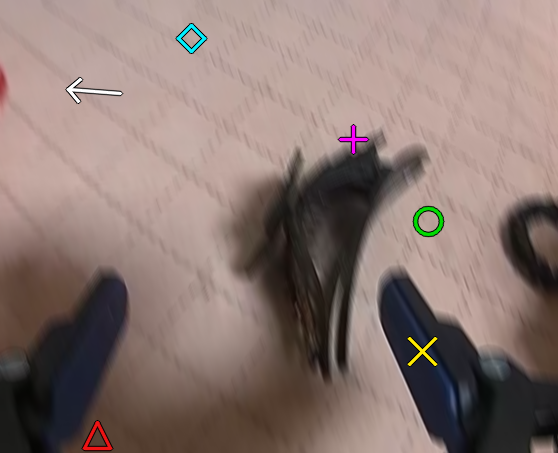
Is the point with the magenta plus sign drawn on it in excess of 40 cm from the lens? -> Nope
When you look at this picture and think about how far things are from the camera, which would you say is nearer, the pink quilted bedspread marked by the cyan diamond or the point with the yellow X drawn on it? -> point with the yellow X drawn on it
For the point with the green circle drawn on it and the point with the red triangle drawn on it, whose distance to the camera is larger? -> point with the green circle drawn on it
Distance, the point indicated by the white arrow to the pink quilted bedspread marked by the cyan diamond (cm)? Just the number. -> 7.9
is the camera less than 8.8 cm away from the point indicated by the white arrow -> Nope
